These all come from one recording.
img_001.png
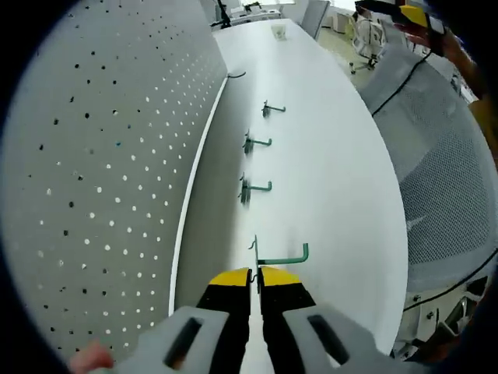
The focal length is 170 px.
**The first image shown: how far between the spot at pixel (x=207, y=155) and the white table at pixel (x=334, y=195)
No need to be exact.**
23 cm

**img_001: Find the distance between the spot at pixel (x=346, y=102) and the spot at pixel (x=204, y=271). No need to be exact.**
42 cm

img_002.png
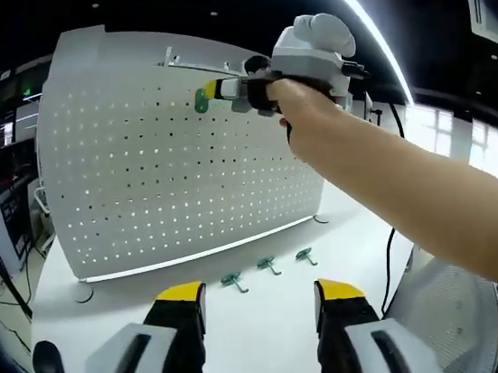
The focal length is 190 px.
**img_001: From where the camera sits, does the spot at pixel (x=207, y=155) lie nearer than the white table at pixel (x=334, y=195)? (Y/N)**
N

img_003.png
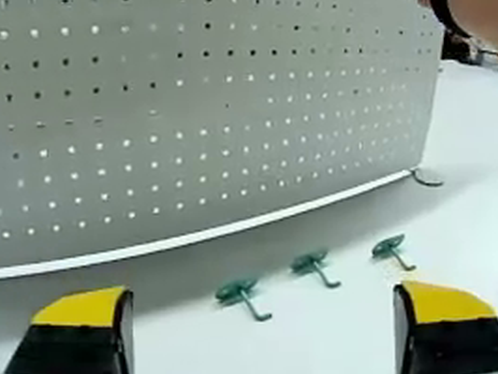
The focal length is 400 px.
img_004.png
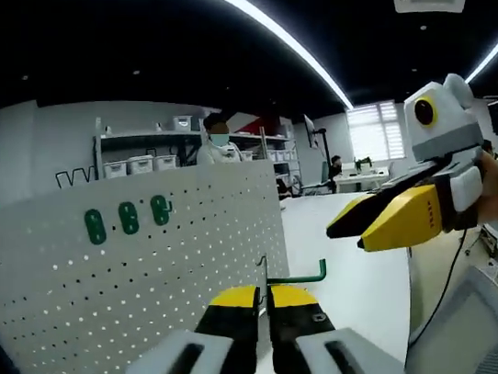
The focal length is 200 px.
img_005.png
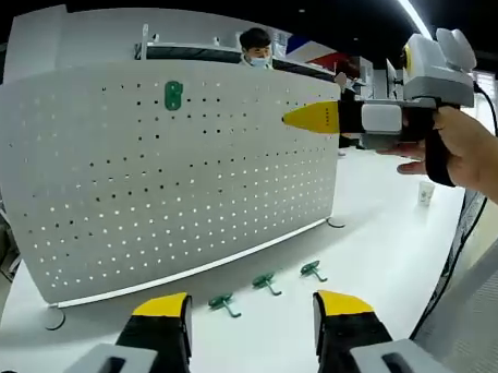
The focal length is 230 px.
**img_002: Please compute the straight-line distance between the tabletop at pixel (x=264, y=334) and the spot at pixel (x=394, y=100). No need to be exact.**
617 cm

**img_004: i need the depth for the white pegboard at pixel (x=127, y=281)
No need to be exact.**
21 cm

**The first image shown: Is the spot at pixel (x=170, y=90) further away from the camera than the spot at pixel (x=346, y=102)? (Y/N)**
N

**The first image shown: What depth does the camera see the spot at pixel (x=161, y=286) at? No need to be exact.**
18 cm

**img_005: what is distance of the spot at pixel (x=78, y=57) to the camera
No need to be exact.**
179 cm

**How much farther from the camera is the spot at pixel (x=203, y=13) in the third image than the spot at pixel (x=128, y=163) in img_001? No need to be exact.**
18 cm

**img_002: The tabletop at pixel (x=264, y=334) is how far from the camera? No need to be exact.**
22 cm

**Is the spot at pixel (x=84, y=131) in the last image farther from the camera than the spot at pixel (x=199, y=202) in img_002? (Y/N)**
N

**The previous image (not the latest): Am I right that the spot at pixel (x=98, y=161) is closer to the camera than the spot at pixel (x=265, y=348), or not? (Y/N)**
N

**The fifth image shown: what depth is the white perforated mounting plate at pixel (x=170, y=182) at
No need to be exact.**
34 cm

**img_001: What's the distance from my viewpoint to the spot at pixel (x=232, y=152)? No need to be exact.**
28 cm

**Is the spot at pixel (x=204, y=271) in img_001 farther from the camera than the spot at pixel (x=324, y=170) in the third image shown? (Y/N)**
N

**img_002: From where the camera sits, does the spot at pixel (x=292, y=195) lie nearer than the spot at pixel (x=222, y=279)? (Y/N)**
N

